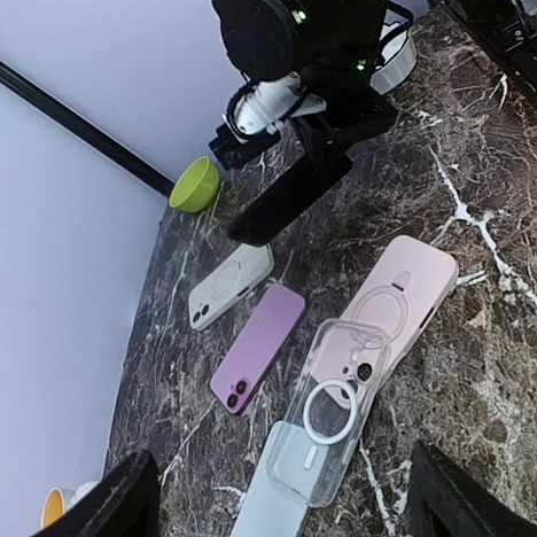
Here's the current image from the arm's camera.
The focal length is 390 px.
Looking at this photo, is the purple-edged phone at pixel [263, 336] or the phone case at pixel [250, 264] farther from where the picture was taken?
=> The phone case
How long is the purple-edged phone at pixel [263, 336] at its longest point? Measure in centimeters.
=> Approximately 14.2 cm
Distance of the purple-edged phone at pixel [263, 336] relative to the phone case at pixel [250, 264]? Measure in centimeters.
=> Approximately 10.9 cm
